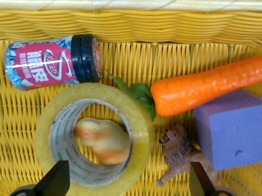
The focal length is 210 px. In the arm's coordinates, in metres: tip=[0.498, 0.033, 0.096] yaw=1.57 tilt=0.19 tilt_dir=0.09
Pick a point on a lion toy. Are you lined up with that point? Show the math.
Lion toy: at (178, 151)
Going straight down, the gripper lands at: (132, 150)
Error right in the image ≈ 0.051 m
Error up in the image ≈ -0.032 m
Image right, in the arm's axes = (cos(yaw), sin(yaw)) = (cos(1.57), sin(1.57)) = (0.001, 1.000)
Image up, in the arm's axes = (-sin(yaw), cos(yaw)) = (-1.000, 0.001)
Move = error right × image right + error up × image up = 0.051 × (0.001, 1.000) + (-0.032) × (-1.000, 0.001) = (0.032, 0.051) m
New position = tip + move = (0.498, 0.033) + (0.032, 0.051) = (0.530, 0.084) m
Distance to move = √(0.032² + 0.051²) = 0.060 m
Lined up (within 0.02 m)? 0.060 ≥ 0.02, so no
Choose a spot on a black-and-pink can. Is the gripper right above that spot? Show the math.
Black-and-pink can: at (51, 61)
Going straight down, the gripper lands at: (132, 150)
Error right in the image ≈ -0.071 m
Error up in the image ≈ 0.078 m
Image right, in the arm's axes = (cos(yaw), sin(yaw)) = (cos(1.57), sin(1.57)) = (0.001, 1.000)
Image up, in the arm's axes = (-sin(yaw), cos(yaw)) = (-1.000, 0.001)
Move = error right × image right + error up × image up = -0.071 × (0.001, 1.000) + 0.078 × (-1.000, 0.001) = (-0.078, -0.071) m
New position = tip + move = (0.498, 0.033) + (-0.078, -0.071) = (0.420, -0.038) m
Distance to move = √((-0.078)² + (-0.071)²) = 0.105 m
Lined up (within 0.02 m)? 0.105 ≥ 0.02, so no
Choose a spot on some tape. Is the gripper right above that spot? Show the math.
Tape: at (102, 189)
Going straight down, the gripper lands at: (132, 150)
Error right in the image ≈ -0.029 m
Error up in the image ≈ -0.038 m
Image right, in the arm's axes = (cos(yaw), sin(yaw)) = (cos(1.57), sin(1.57)) = (0.001, 1.000)
Image up, in the arm's axes = (-sin(yaw), cos(yaw)) = (-1.000, 0.001)
Move = error right × image right + error up × image up = -0.029 × (0.001, 1.000) + (-0.038) × (-1.000, 0.001) = (0.038, -0.029) m
New position = tip + move = (0.498, 0.033) + (0.038, -0.029) = (0.536, 0.004) m
Distance to move = √(0.038² + (-0.029)²) = 0.048 m
Lined up (within 0.02 m)? 0.048 ≥ 0.02, so no
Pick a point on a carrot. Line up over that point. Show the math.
Carrot: at (212, 83)
Going straight down, the gripper lands at: (132, 150)
Error right in the image ≈ 0.080 m
Error up in the image ≈ 0.052 m
Image right, in the arm's axes = (cos(yaw), sin(yaw)) = (cos(1.57), sin(1.57)) = (0.001, 1.000)
Image up, in the arm's axes = (-sin(yaw), cos(yaw)) = (-1.000, 0.001)
Move = error right × image right + error up × image up = 0.080 × (0.001, 1.000) + 0.052 × (-1.000, 0.001) = (-0.052, 0.080) m
New position = tip + move = (0.498, 0.033) + (-0.052, 0.080) = (0.446, 0.113) m
Distance to move = √((-0.052)² + 0.080²) = 0.095 m
Lined up before the move (within 0.02 m)? 0.095 ≥ 0.02, so no
